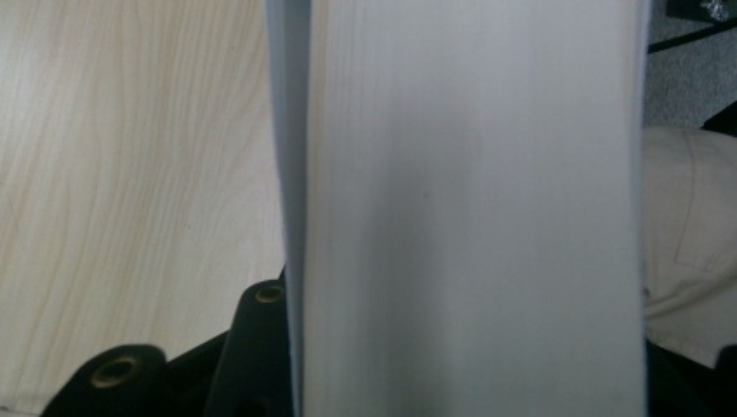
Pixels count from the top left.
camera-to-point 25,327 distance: 26.3 cm
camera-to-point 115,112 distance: 28.9 cm
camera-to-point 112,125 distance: 28.7 cm
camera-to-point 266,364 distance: 6.5 cm
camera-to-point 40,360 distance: 26.0 cm
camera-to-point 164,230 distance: 27.6 cm
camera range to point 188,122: 29.0 cm
